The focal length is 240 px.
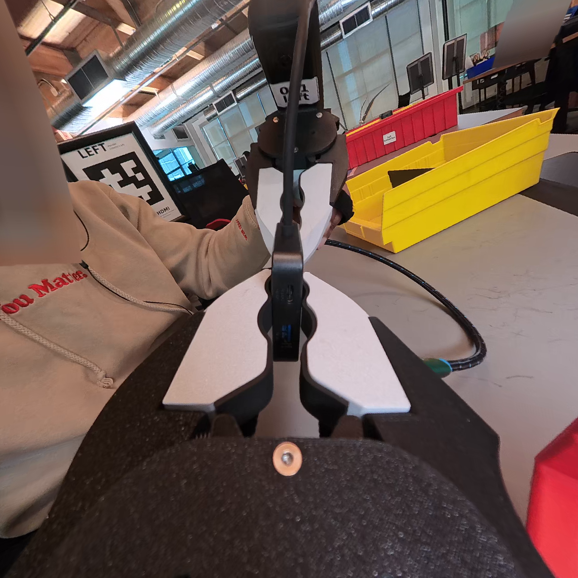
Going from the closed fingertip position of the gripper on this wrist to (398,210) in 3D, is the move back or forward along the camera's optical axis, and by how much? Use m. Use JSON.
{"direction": "forward", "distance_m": 0.209}

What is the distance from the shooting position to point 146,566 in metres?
0.037

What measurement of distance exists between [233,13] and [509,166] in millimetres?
5498

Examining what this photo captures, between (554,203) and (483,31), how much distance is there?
6848 mm

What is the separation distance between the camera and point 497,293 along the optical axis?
25.0 centimetres

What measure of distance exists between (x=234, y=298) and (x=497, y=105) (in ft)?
14.651

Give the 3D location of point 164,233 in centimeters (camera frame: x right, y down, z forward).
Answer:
(-22.8, -10.1, 44.4)

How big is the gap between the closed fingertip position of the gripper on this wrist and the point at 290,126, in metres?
0.073

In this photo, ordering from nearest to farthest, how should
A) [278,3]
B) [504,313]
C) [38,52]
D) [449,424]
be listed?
[449,424] < [278,3] < [504,313] < [38,52]

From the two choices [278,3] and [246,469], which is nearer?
[246,469]

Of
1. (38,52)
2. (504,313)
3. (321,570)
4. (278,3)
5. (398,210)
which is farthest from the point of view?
(38,52)

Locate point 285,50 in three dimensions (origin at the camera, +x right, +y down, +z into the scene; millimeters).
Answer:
(-3, -162, 164)

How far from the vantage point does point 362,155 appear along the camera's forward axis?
88.3cm

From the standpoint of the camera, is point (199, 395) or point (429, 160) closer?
point (199, 395)

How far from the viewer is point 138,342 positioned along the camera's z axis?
34.4 centimetres

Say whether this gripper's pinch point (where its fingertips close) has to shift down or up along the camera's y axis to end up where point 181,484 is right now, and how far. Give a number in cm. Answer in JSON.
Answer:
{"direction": "down", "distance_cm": 4.5}

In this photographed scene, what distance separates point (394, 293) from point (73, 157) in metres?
0.872

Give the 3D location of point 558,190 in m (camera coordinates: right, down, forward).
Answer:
(0.400, -0.146, 0.359)

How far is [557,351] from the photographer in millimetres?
182

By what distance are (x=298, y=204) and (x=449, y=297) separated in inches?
7.70

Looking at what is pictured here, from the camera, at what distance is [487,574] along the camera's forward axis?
0.037 m

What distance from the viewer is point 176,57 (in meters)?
3.839

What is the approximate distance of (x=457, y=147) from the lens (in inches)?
19.72

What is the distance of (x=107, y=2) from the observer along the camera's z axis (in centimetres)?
283.1

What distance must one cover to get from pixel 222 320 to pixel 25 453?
316 millimetres

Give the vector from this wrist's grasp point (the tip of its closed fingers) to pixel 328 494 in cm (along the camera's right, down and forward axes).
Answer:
(0.8, 4.6, -10.0)

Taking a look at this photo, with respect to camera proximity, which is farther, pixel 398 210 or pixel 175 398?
pixel 398 210
